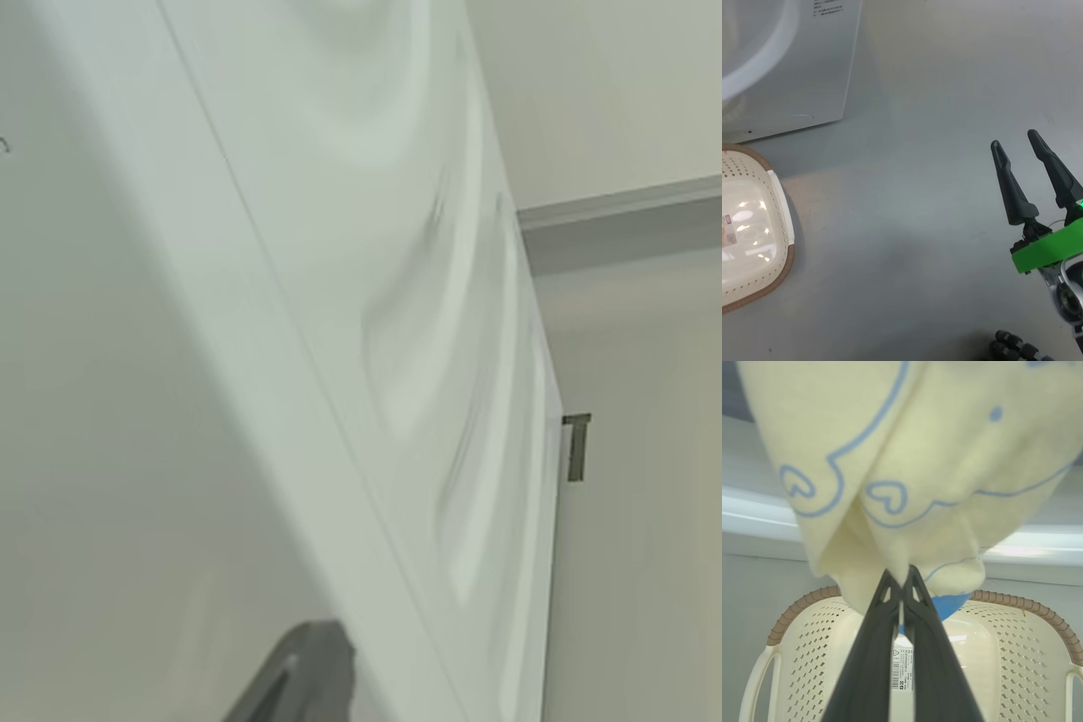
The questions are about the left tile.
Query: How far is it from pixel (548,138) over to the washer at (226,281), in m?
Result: About 0.637 m.
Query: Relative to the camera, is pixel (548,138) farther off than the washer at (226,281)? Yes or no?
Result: Yes.
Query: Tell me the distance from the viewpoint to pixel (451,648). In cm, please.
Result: About 43.1 cm.
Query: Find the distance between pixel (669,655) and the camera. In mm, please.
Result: About 599 mm.
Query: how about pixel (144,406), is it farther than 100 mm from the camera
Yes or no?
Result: Yes.
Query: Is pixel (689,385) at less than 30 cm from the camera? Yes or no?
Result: No.
